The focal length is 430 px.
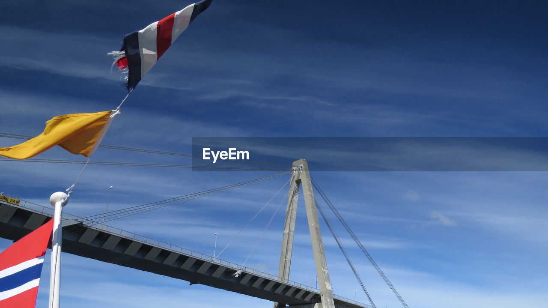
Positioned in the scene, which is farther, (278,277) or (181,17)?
(278,277)

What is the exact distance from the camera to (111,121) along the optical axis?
1327 centimetres

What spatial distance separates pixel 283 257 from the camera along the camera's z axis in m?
62.4

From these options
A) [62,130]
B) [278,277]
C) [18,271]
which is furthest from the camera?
[278,277]

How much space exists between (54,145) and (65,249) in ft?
120

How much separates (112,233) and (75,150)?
33050 millimetres

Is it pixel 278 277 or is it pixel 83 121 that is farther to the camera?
pixel 278 277

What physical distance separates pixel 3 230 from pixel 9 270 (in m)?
35.1

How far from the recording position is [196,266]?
173 feet

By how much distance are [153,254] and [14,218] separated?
14.7 m

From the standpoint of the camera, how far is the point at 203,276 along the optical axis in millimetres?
53250

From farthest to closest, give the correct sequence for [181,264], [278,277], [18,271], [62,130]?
[278,277]
[181,264]
[62,130]
[18,271]

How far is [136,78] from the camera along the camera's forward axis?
13.7 m

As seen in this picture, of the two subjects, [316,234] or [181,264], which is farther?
[316,234]

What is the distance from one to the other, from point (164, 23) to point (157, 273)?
4439cm

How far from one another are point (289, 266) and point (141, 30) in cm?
5277

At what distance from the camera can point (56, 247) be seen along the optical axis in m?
9.30

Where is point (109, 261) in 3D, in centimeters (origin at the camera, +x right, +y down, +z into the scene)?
(-1822, 1185, 4775)

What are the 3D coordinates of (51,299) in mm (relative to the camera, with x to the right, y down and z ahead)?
(-4527, 2949, 8766)

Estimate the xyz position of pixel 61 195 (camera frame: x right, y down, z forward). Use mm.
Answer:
(-4910, 967, 9945)

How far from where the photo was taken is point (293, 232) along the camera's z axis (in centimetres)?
6450

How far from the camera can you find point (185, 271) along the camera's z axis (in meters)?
52.1

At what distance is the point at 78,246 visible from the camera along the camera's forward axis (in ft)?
141
